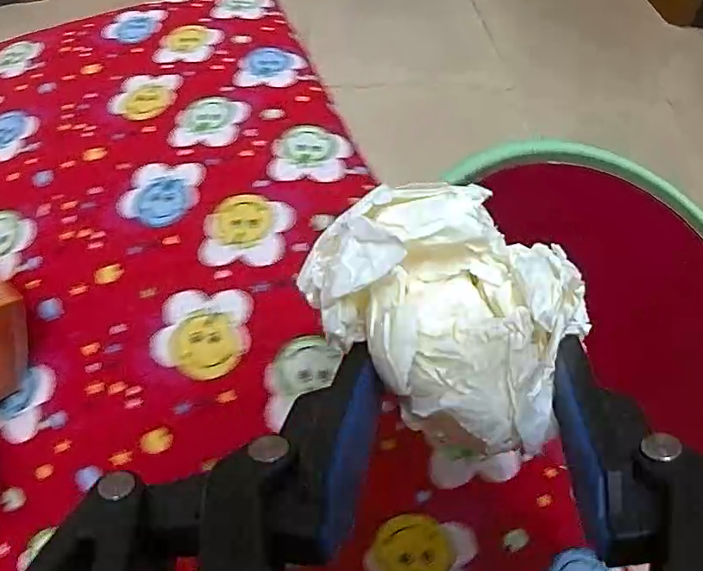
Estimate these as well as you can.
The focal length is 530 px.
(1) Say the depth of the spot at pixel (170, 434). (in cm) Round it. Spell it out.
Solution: Eighteen centimetres
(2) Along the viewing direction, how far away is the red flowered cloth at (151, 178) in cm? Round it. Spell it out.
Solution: Twenty-three centimetres
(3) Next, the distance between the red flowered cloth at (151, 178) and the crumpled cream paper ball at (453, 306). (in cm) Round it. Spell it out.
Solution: Eighteen centimetres
